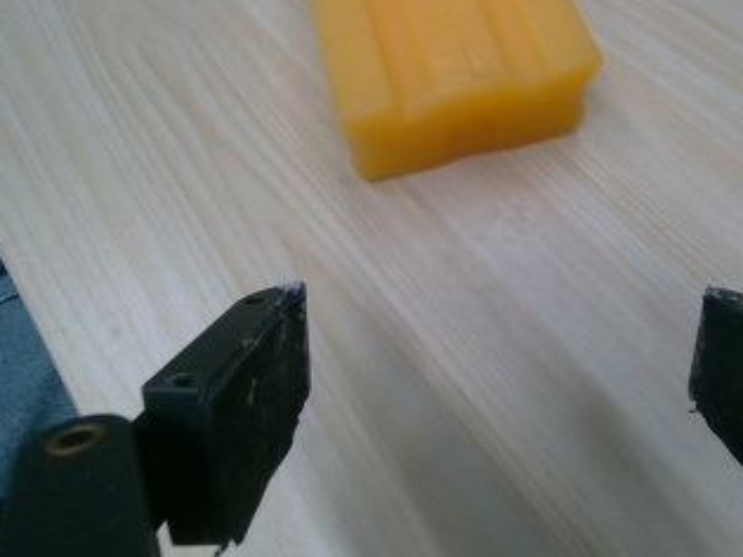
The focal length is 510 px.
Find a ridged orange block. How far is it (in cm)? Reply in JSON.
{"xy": [463, 67], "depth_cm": 13.5}
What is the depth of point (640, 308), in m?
0.137
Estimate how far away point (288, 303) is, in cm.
8.6
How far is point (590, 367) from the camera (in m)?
0.132
